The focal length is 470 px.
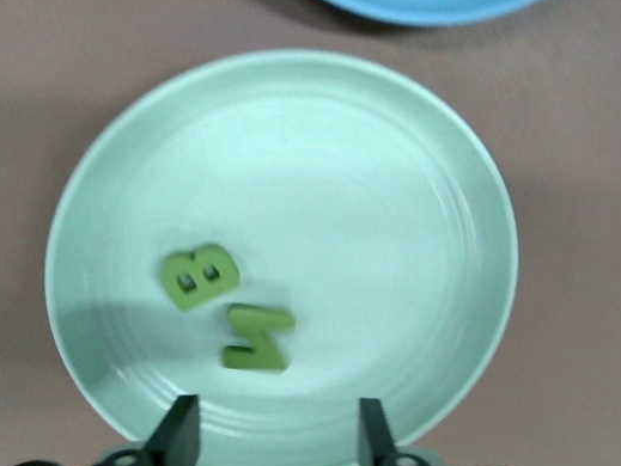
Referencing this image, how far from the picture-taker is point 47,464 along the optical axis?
0.352 feet

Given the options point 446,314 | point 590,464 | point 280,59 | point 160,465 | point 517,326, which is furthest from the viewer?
point 590,464

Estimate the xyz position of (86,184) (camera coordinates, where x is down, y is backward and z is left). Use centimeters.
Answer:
(-1.8, -16.9, 8.1)

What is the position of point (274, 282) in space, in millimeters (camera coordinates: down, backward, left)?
(23, -211, 16)

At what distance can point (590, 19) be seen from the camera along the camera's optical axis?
0.665 feet

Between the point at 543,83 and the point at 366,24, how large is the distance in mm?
85

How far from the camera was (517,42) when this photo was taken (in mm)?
201

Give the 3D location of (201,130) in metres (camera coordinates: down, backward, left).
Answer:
(-0.039, -0.181, 0.042)

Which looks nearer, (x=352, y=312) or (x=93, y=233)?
(x=93, y=233)

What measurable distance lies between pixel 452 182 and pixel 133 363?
0.534ft

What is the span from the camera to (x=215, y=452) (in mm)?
217

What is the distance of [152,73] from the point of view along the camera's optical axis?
183 millimetres

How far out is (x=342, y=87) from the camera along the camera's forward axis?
0.182 meters

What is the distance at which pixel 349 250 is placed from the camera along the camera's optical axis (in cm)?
21.2

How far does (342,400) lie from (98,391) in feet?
0.378

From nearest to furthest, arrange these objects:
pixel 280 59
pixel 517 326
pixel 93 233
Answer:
pixel 280 59 → pixel 93 233 → pixel 517 326

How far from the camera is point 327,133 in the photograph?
0.632 ft

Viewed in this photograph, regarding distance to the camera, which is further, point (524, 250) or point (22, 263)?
point (524, 250)

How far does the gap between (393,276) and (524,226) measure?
72 mm

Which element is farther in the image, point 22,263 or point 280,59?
point 22,263

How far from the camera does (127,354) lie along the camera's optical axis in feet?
0.669

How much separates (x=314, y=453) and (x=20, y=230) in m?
0.169

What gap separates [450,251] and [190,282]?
0.390 feet
